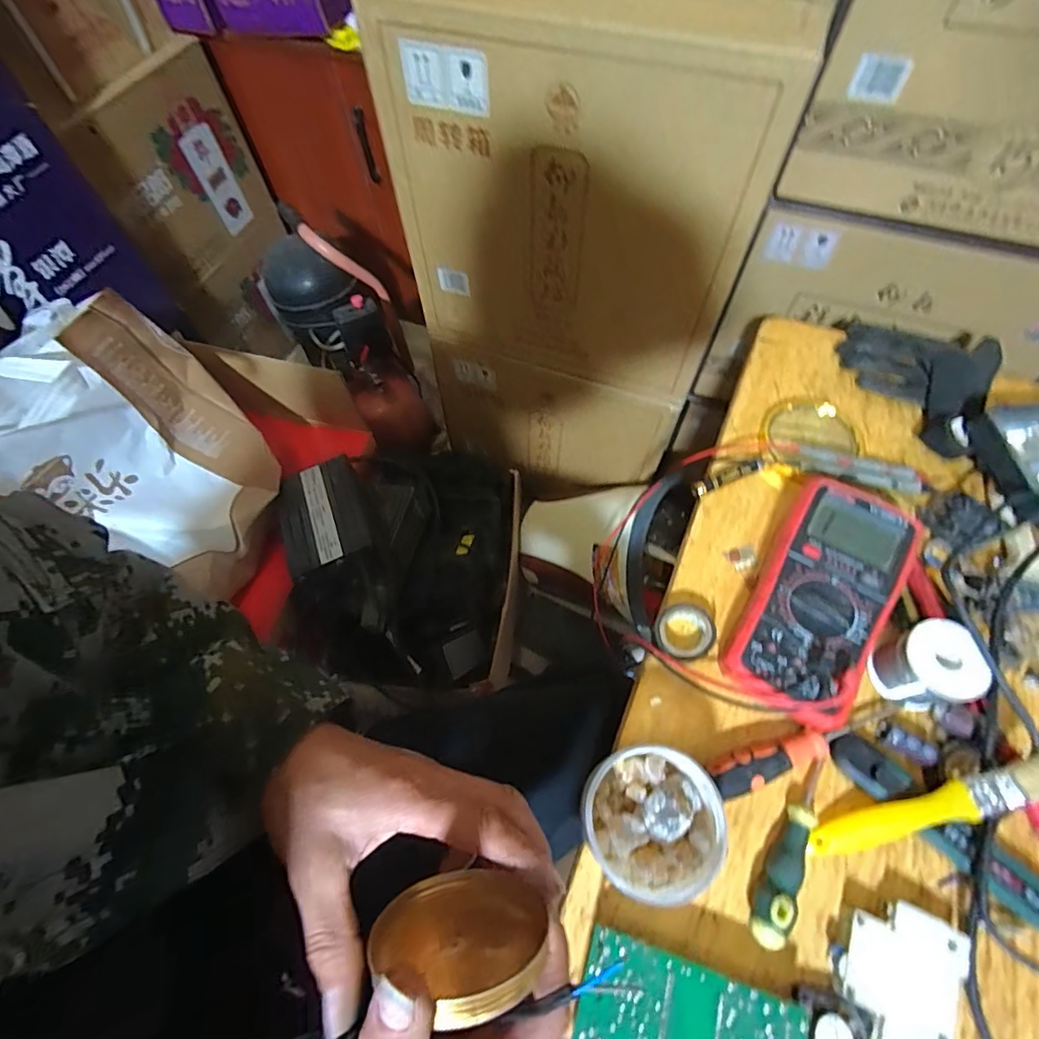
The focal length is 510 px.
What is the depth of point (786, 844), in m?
0.33
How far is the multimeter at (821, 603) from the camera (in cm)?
39.7
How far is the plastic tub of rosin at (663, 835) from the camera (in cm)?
33.5
